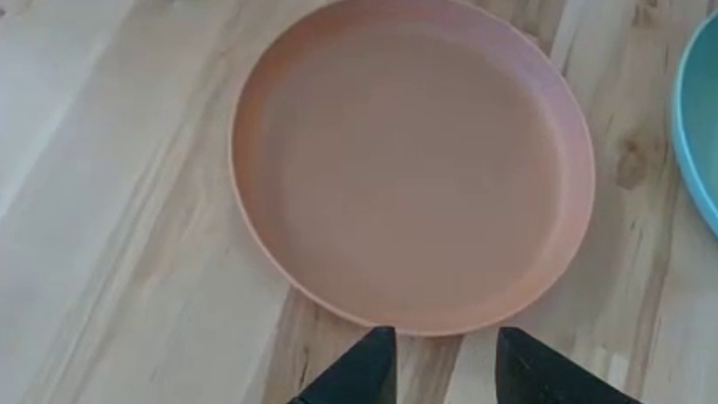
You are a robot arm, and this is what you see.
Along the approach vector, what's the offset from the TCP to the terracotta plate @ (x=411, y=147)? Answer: 21 cm from the fingertips.
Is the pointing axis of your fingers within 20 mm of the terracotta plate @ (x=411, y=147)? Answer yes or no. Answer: yes
